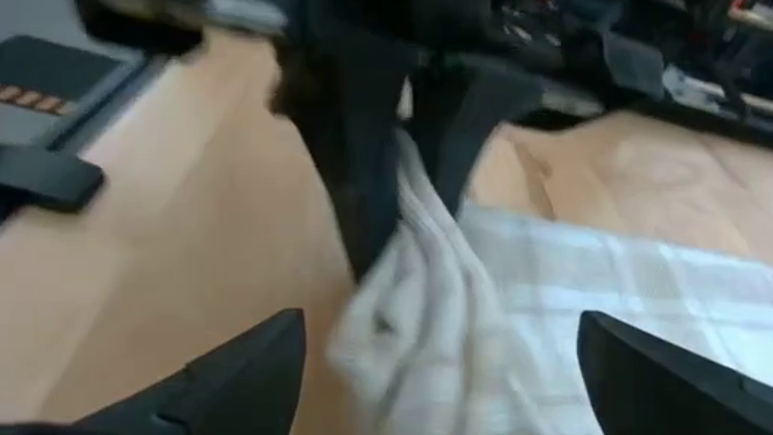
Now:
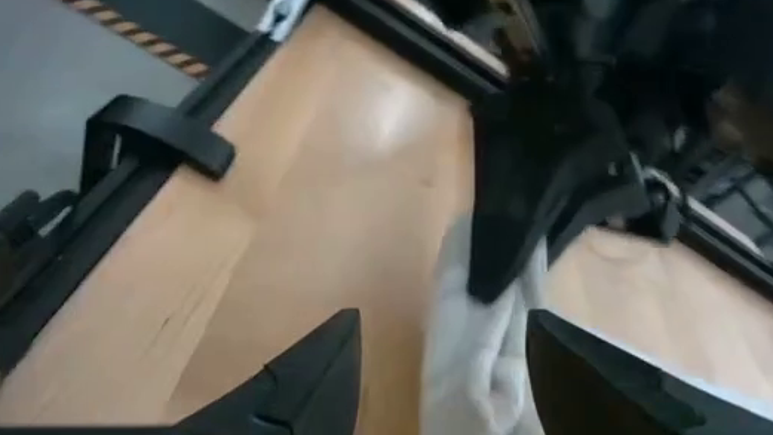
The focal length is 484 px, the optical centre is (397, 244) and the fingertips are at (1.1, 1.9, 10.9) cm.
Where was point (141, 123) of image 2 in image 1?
out of view
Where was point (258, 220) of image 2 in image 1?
[137, 249]
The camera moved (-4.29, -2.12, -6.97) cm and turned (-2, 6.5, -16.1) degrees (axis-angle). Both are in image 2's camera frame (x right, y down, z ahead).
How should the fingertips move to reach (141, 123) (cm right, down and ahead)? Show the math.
In image 1: out of view, so can't triangulate
Depth ≈ 22.2 cm
Right of the camera = (x - centre x) · depth / focal length = (141 - 397) · 22.2 / 484 = -11.7 cm
Down from the camera = (y - centre y) · depth / focal length = (123 - 244) · 22.2 / 484 = -5.5 cm
Offset = (right, down, depth) - fingertips = (-11.7, -5.5, 22.2) - (1.1, 1.9, 10.9) = (-12.8, -7.4, 11.3) cm
Is that point where the fingertips would close? no
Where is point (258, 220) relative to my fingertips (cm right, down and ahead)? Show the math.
In image 1: (137, 249)
Lens distortion: small
With the camera's turn undone = (137, 249) rotated by (2, -6.5, 16.1) degrees = (73, 146)
Shift in x = 73 - 258 = -185 px
Pixels from centre = 73 - 397 = -324 px
Depth = (focal length · move right - pixels from centre · move ahead) / shift = (484 · (-4.29) - (-324) · (-6.97)) / (-185) = (-2076.36 - 2258.28) / (-185) = -4334.64 / (-185) = 23.4 cm
Right of the camera = (x - centre x) · depth / focal length = (258 - 397) · 23.4 / 484 = -6.7 cm
Down from the camera = (y - centre y) · depth / focal length = (220 - 244) · 23.4 / 484 = -1.2 cm
Offset = (right, down, depth) - fingertips = (-6.7, -1.2, 23.4) - (1.1, 1.9, 10.9) = (-7.8, -3.1, 12.5) cm
Is that point where the fingertips would close? no
